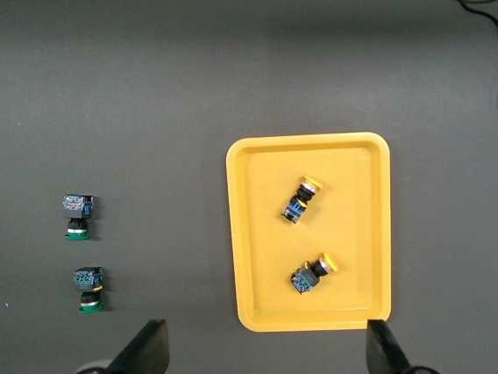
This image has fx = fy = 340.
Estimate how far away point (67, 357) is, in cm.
65.6
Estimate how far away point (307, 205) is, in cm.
55.4
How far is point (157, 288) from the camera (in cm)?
62.6
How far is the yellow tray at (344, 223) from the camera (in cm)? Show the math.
Real size ≈ 33.4 cm
Edge pixels: (306, 135), (315, 330)
Apparent size = √((315 - 306)² + (330 - 135)²) = 195 px
Depth = focal length × real size / apparent size = 340 × 33.4 / 195 = 58.2 cm
